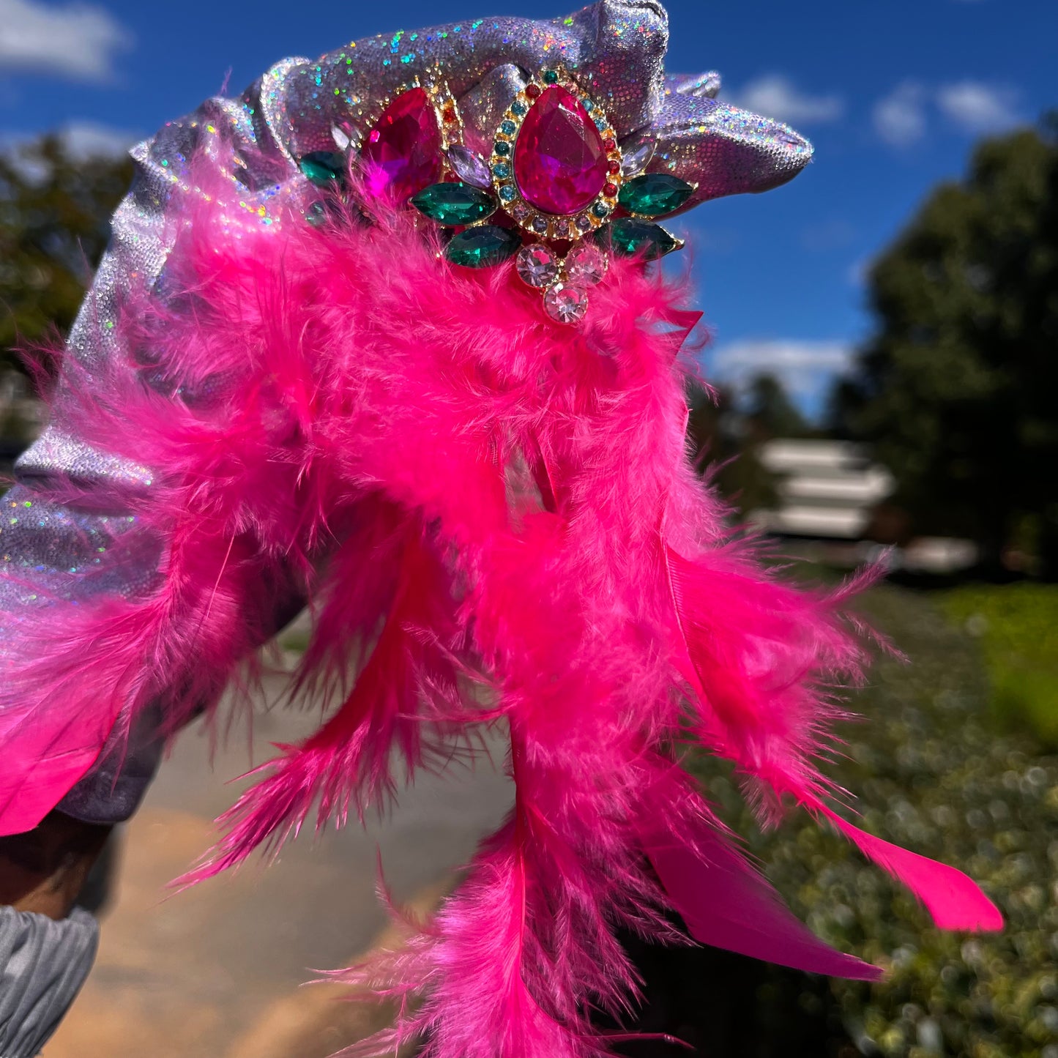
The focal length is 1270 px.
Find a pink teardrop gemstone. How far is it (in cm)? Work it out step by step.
Pixel: (559, 154)
Edge pixels: (554, 85), (563, 213)
Size in pixels = √((563 − 554)² + (213 − 85)²) = 128 px
Physical size ≈ 1.8 cm
Depth = focal length × physical size / size in pixels = 1270 × 1.8 / 128 = 17.9 cm
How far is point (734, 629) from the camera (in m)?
0.184
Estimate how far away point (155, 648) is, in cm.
18.1
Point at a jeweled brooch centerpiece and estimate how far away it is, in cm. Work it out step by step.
Pixel: (518, 185)
Edge pixels: (299, 159), (680, 242)
Size in pixels = √((680 − 299)² + (242 − 159)²) = 390 px
Physical size ≈ 5.6 cm
Depth = focal length × physical size / size in pixels = 1270 × 5.6 / 390 = 18.2 cm
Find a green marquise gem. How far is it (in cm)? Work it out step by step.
Pixel: (454, 203)
Edge pixels: (411, 201), (495, 206)
Size in pixels = √((495 − 411)² + (206 − 201)²) = 84 px
Physical size ≈ 1.2 cm
Depth = focal length × physical size / size in pixels = 1270 × 1.2 / 84 = 18.1 cm
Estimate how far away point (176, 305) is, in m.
0.190
